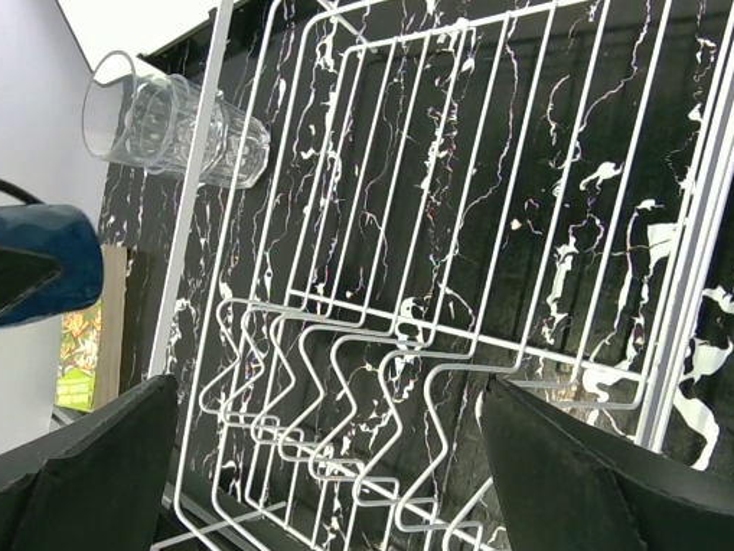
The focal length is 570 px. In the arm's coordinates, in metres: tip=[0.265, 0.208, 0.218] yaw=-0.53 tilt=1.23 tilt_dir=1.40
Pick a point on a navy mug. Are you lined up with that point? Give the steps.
Navy mug: at (42, 228)
Spot straight below the gripper: (602, 410)
Error right in the picture ≈ -0.304 m
Error up in the picture ≈ 0.136 m
Picture right, in the arm's axes = (cos(yaw), sin(yaw)) = (cos(-0.53), sin(-0.53)) = (0.863, -0.506)
Picture up, in the arm's axes = (-sin(yaw), cos(yaw)) = (0.506, 0.863)
Move = error right · picture right + error up · picture up = -0.304 · (0.863, -0.506) + 0.136 · (0.506, 0.863) = (-0.194, 0.271) m
Goal = tip + move = (0.265, 0.208) + (-0.194, 0.271) = (0.071, 0.479) m
Length of the move = √((-0.194)² + 0.271²) = 0.333 m
Lined up (within 0.02 m)? 0.333 ≥ 0.02, so no
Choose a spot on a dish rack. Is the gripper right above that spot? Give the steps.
Dish rack: at (343, 361)
Spot straight below the gripper: (602, 410)
Error right in the picture ≈ -0.181 m
Error up in the picture ≈ 0.044 m
Picture right, in the arm's axes = (cos(yaw), sin(yaw)) = (cos(-0.53), sin(-0.53)) = (0.863, -0.506)
Picture up, in the arm's axes = (-sin(yaw), cos(yaw)) = (0.506, 0.863)
Move = error right · picture right + error up · picture up = -0.181 · (0.863, -0.506) + 0.044 · (0.506, 0.863) = (-0.134, 0.130) m
Goal = tip + move = (0.265, 0.208) + (-0.134, 0.130) = (0.131, 0.338) m
Length of the move = √((-0.134)² + 0.130²) = 0.187 m
Lined up (within 0.02 m)? 0.187 ≥ 0.02, so no
